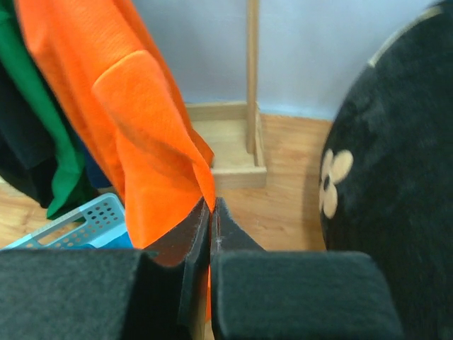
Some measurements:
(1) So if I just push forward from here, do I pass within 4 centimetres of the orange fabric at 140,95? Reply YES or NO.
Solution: NO
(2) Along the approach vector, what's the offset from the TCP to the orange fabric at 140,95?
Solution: To be level with the orange fabric at 140,95, the gripper must still advance 4.3 centimetres.
